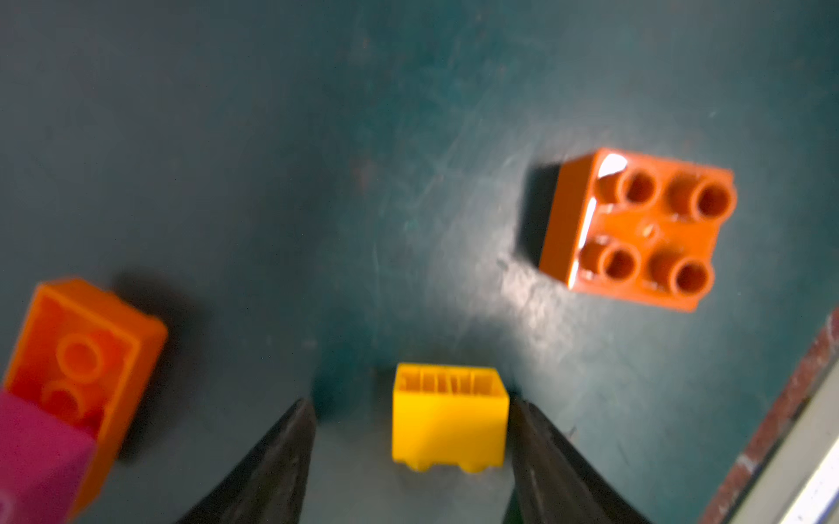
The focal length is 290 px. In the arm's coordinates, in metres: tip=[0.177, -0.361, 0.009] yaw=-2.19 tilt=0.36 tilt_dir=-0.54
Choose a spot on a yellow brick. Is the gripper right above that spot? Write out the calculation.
Yellow brick: at (450, 401)
Where the gripper would land: (415, 420)
Gap right in the picture ≈ 0.010 m
Gap up in the picture ≈ 0.015 m
Picture right, in the arm's axes = (cos(yaw), sin(yaw)) = (cos(-2.19), sin(-2.19)) = (-0.580, -0.814)
Picture up, in the arm's axes = (-sin(yaw), cos(yaw)) = (0.814, -0.580)
Move = gap right * picture right + gap up * picture up = 0.010 * (-0.580, -0.814) + 0.015 * (0.814, -0.580) = (0.006, -0.017) m
New position = tip + move = (0.177, -0.361) + (0.006, -0.017) = (0.183, -0.378) m
Distance to move = sqrt(0.006^2 + (-0.017)^2) = 0.018 m
Lined up (within 0.02 m)? 0.018 < 0.02, so yes
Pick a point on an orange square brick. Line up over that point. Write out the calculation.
Orange square brick: at (639, 210)
Where the gripper would land: (415, 420)
Gap right in the picture ≈ 0.052 m
Gap up in the picture ≈ 0.062 m
Picture right, in the arm's axes = (cos(yaw), sin(yaw)) = (cos(-2.19), sin(-2.19)) = (-0.580, -0.814)
Picture up, in the arm's axes = (-sin(yaw), cos(yaw)) = (0.814, -0.580)
Move = gap right * picture right + gap up * picture up = 0.052 * (-0.580, -0.814) + 0.062 * (0.814, -0.580) = (0.020, -0.078) m
New position = tip + move = (0.177, -0.361) + (0.020, -0.078) = (0.197, -0.439) m
Distance to move = sqrt(0.020^2 + (-0.078)^2) = 0.081 m
Lined up before the move (within 0.02 m)? 0.081 >= 0.02, so no
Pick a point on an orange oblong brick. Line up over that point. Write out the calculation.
Orange oblong brick: at (88, 346)
Where the gripper would land: (415, 420)
Gap right in the picture ≈ -0.091 m
Gap up in the picture ≈ 0.027 m
Picture right, in the arm's axes = (cos(yaw), sin(yaw)) = (cos(-2.19), sin(-2.19)) = (-0.580, -0.814)
Picture up, in the arm's axes = (-sin(yaw), cos(yaw)) = (0.814, -0.580)
Move = gap right * picture right + gap up * picture up = -0.091 * (-0.580, -0.814) + 0.027 * (0.814, -0.580) = (0.075, 0.058) m
New position = tip + move = (0.177, -0.361) + (0.075, 0.058) = (0.252, -0.303) m
Distance to move = sqrt(0.075^2 + 0.058^2) = 0.095 m
Lined up before the move (within 0.02 m)? 0.095 >= 0.02, so no
